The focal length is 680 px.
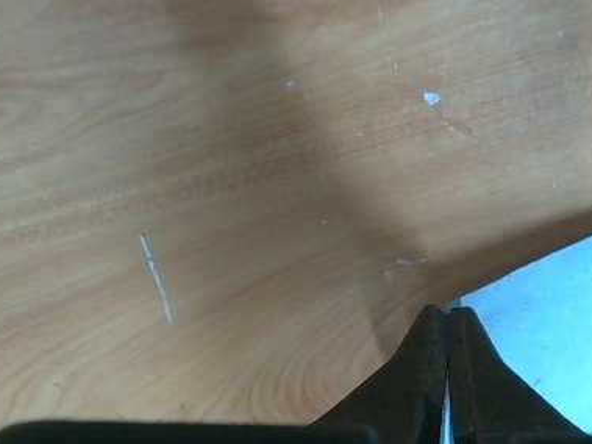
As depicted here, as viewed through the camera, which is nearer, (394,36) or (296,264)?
(394,36)

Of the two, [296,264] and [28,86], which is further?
[296,264]

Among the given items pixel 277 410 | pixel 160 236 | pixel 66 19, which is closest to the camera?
pixel 66 19

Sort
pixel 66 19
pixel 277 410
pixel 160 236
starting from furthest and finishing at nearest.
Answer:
1. pixel 277 410
2. pixel 160 236
3. pixel 66 19

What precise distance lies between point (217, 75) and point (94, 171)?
0.102 ft

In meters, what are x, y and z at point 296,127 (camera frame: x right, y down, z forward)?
(0.001, -0.019, 0.139)

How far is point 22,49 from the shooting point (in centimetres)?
13.1

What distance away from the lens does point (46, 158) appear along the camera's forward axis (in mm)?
141

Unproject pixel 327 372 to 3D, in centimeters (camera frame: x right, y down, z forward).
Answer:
(0.8, 3.8, 17.2)

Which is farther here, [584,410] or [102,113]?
[584,410]

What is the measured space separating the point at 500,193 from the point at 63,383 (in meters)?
0.11

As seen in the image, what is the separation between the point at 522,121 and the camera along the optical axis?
0.14 metres

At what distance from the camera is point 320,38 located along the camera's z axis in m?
0.13

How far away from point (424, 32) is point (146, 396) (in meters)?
0.11

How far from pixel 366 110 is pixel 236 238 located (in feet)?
0.13

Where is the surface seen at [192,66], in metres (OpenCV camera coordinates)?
(-0.018, -0.029, 0.133)

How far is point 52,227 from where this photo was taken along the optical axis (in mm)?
149

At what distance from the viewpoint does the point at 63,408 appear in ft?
0.57

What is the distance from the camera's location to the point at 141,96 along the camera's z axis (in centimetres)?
13.5

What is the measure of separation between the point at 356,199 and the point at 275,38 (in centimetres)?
3.8

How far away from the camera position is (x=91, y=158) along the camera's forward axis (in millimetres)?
142

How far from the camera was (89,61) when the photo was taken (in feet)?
0.43

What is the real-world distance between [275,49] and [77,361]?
0.09 metres
